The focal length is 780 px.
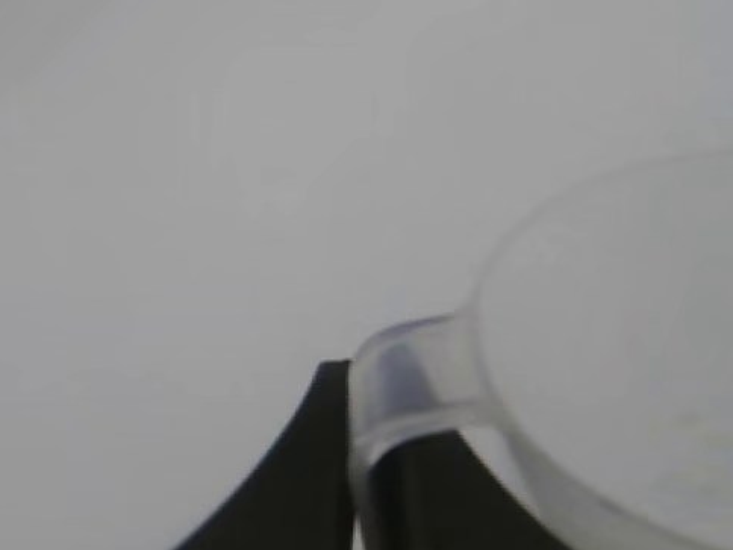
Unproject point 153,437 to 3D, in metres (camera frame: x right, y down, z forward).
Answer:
(-0.116, 0.088, 0.434)

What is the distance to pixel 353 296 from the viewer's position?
42.0 centimetres

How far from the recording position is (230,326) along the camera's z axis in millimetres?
433

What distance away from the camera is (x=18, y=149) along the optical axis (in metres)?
0.48

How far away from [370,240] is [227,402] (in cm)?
11.7

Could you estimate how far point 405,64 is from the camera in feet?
1.43

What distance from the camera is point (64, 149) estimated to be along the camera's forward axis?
18.67 inches

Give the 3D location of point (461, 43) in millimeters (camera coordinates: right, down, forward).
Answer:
(53, -129, 430)

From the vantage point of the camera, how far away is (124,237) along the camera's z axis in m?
0.45

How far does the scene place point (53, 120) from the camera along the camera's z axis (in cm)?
48.1

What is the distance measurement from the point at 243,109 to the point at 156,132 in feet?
0.18

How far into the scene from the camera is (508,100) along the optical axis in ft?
1.37

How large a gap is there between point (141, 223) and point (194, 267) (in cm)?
4.4

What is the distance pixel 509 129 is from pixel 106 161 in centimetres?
23.7

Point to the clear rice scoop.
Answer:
(661, 352)
